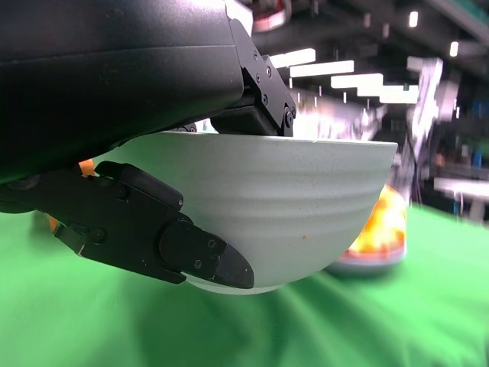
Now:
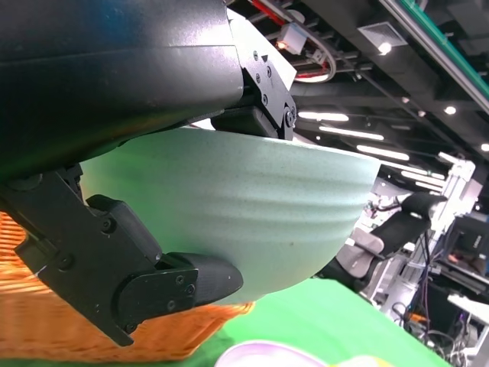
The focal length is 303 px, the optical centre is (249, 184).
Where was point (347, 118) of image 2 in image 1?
[314, 58]
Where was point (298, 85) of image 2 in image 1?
[258, 36]
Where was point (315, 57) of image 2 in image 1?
[270, 1]
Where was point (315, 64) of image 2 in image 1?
[271, 8]
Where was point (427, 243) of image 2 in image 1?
[412, 150]
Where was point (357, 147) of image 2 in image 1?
[331, 83]
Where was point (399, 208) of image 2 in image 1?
[380, 125]
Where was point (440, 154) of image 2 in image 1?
[408, 66]
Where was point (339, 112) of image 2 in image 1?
[305, 51]
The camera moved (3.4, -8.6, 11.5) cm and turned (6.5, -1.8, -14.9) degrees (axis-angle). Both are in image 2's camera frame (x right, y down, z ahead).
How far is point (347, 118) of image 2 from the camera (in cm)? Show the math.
In image 1: (314, 58)
Lens distortion: small
With the camera's turn undone = (314, 58) rotated by (-6.5, 1.8, 14.9) degrees = (347, 117)
Shift in y = 117 - 118 = -1 px, too small to triangulate
Estimated depth ~ 589.0 cm
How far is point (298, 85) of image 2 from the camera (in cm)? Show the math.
In image 1: (258, 36)
Lens distortion: small
With the camera's turn undone = (258, 36) rotated by (-6.5, 1.8, 14.9) degrees = (299, 84)
Shift in x = 299 - 298 = 1 px, too small to triangulate
Estimated depth ~ 572.1 cm
